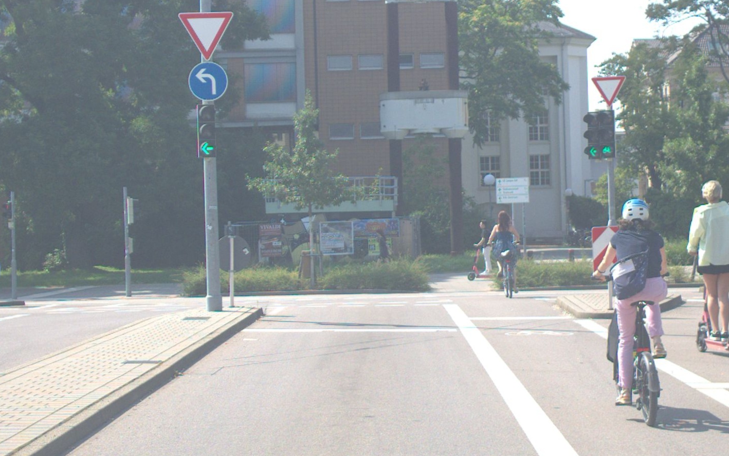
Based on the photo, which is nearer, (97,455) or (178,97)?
(97,455)

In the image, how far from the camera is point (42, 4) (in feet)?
211

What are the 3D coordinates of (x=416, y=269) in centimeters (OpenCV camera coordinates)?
(159, 128, 5387)

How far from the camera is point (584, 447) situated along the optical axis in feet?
38.4

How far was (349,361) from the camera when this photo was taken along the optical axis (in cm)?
1868

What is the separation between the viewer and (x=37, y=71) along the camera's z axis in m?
65.0

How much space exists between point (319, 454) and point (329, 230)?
43.7 m

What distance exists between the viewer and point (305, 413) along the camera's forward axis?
13649mm

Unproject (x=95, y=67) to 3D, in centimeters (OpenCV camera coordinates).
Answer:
(-980, -583, 6440)

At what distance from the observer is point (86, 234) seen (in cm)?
7041

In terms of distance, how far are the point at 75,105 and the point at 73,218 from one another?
4.47 metres

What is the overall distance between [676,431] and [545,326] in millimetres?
12092

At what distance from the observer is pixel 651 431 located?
1269cm

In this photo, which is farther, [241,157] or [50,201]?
[241,157]

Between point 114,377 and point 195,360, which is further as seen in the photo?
point 195,360

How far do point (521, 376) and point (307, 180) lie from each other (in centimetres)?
3876

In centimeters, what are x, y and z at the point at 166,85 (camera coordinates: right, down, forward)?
(-754, -539, 6716)

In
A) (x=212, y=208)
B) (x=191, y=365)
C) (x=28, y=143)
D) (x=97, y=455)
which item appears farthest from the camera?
(x=212, y=208)

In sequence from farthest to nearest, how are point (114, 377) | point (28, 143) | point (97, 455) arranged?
1. point (28, 143)
2. point (114, 377)
3. point (97, 455)

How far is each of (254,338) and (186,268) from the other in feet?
139

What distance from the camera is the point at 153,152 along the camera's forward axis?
6587cm

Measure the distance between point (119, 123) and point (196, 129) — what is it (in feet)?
9.52

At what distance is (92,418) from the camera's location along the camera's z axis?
12315mm
